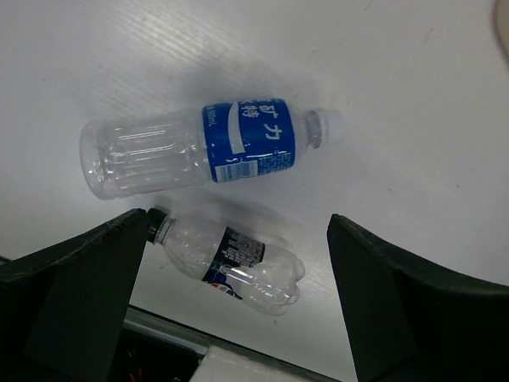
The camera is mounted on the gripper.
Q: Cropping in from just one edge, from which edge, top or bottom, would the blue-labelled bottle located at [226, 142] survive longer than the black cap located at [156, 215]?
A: bottom
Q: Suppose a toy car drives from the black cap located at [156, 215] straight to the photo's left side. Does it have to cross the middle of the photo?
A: no
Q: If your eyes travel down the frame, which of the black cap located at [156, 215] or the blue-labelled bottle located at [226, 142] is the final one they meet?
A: the black cap
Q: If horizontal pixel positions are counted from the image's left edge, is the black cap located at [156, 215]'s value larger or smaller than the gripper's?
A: smaller
